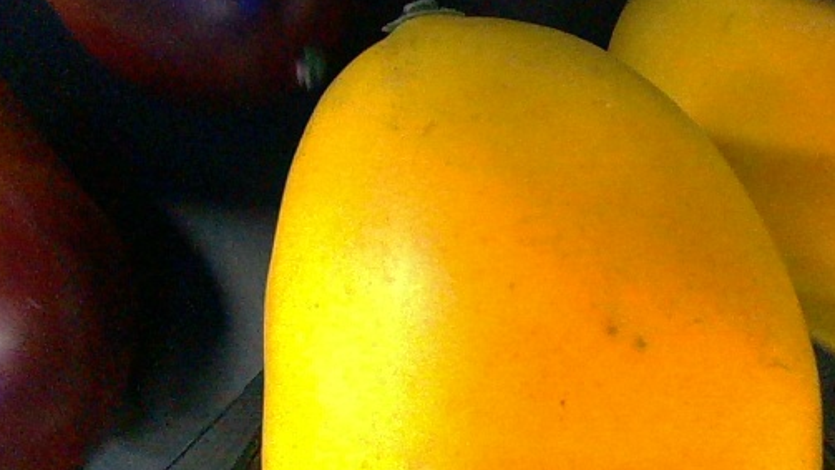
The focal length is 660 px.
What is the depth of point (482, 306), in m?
0.062
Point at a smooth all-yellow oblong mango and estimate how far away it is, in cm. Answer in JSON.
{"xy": [542, 374], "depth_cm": 6.1}
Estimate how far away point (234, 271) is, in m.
0.176
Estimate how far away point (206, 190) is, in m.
0.181
